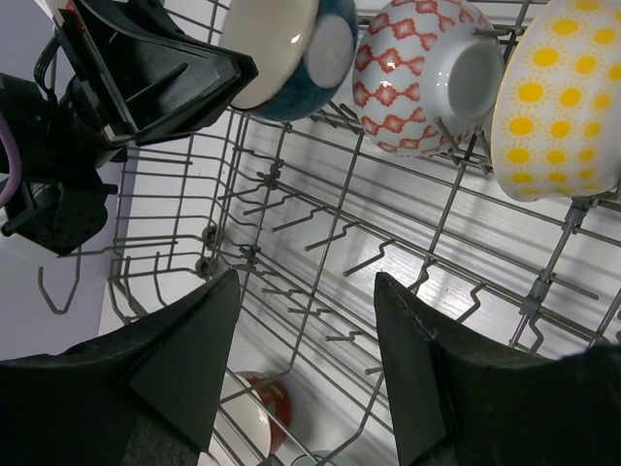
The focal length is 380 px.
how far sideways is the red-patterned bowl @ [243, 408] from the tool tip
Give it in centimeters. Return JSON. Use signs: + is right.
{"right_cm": -8.7}

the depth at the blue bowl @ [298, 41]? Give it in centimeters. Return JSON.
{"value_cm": 22.5}

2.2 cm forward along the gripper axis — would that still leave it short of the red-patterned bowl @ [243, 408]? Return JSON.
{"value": true}

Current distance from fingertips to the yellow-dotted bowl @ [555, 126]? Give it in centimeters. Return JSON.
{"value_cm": 14.1}

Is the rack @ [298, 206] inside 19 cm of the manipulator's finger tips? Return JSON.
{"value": false}

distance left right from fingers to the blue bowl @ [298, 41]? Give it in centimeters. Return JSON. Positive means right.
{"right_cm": -0.7}

